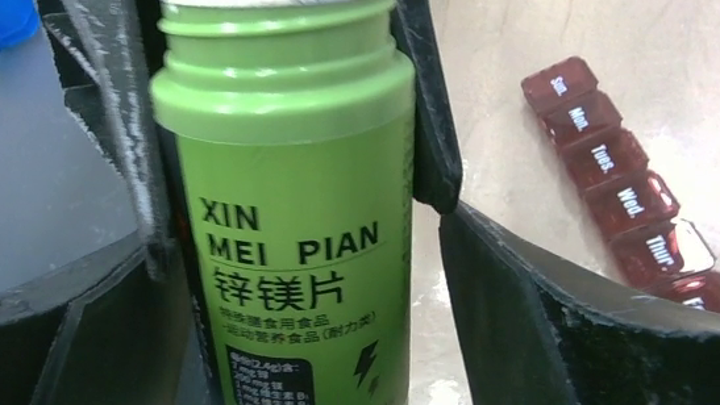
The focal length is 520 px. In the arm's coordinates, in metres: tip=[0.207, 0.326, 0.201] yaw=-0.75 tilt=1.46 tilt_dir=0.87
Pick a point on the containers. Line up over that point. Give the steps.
Containers: pixel (625, 192)
Where the gripper would land: (321, 209)
Offset right in the picture ≈ 0.099 m
Offset up in the picture ≈ 0.061 m
Picture right, in the arm's axes = (cos(yaw), sin(yaw)) = (cos(-0.75), sin(-0.75)) = (0.732, -0.682)
Picture up, in the arm's axes = (-sin(yaw), cos(yaw)) = (0.682, 0.732)
Move = offset right × picture right + offset up × picture up = 0.099 × (0.732, -0.682) + 0.061 × (0.682, 0.732) = (0.114, -0.023) m
Target = tip + move = (0.207, 0.326) + (0.114, -0.023) = (0.321, 0.303) m
Length of the move = √(0.114² + (-0.023)²) = 0.116 m
Lined up to begin with (within 0.02 m)? 0.116 ≥ 0.02, so no
